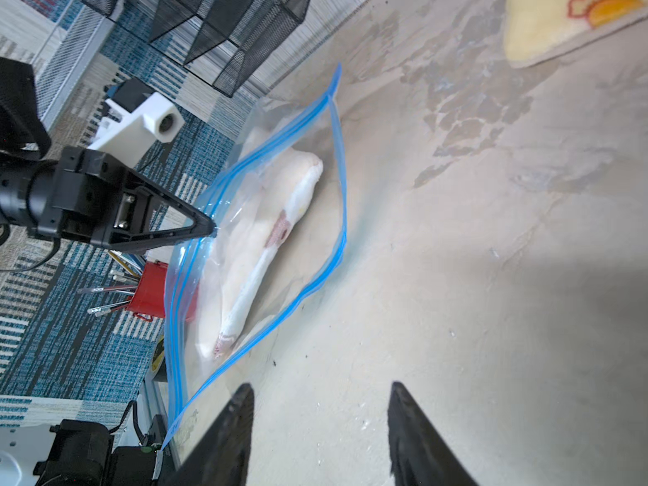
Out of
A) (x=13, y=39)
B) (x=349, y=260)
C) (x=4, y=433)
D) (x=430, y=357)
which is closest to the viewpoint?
(x=430, y=357)

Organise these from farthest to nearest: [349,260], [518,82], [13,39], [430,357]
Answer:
[13,39] → [349,260] → [518,82] → [430,357]

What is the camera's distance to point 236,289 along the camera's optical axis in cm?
34.6

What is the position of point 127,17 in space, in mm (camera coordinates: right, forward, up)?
(-448, 624, 479)

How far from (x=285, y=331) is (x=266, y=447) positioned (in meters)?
0.102

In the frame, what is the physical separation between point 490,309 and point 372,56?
1.149 ft

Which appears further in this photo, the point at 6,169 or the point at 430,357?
the point at 6,169

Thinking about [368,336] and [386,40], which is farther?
[386,40]

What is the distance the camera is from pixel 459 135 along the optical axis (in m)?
0.225

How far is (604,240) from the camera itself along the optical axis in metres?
0.140

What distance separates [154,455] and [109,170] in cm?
40.9

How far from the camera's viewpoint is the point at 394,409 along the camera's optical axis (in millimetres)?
87

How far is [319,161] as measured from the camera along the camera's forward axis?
33.8 centimetres

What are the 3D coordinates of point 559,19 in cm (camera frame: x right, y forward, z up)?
(14.0, 16.6, 12.4)

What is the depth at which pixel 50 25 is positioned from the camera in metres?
0.555

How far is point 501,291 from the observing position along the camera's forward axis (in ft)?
0.544

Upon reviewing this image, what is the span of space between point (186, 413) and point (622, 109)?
555 mm

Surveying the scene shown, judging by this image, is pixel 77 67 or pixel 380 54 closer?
pixel 380 54

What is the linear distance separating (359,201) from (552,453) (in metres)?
0.220

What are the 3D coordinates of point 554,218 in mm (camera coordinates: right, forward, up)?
(129, 158, 13)

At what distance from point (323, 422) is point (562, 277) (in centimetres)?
19.1

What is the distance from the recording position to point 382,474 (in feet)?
0.593

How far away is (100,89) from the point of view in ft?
1.999
